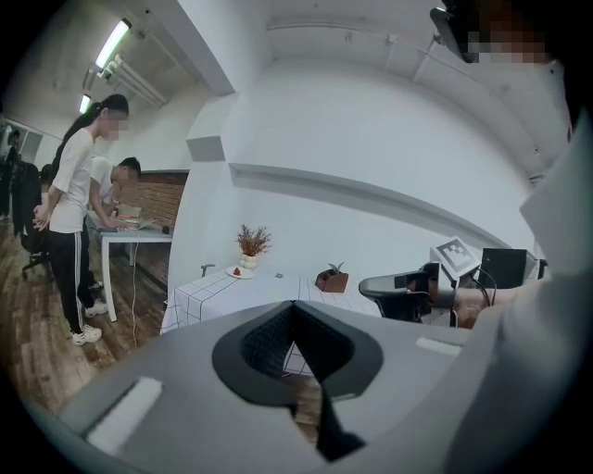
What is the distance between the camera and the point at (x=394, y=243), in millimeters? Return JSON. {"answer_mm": 963}
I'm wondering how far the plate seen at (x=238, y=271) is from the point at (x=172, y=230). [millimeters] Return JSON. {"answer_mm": 1258}
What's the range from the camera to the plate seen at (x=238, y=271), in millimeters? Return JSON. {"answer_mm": 667}
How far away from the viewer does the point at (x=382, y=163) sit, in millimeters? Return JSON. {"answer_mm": 836}
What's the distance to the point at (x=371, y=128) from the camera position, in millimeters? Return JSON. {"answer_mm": 848}
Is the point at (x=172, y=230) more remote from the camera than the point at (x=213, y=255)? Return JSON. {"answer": true}
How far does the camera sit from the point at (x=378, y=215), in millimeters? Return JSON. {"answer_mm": 986}
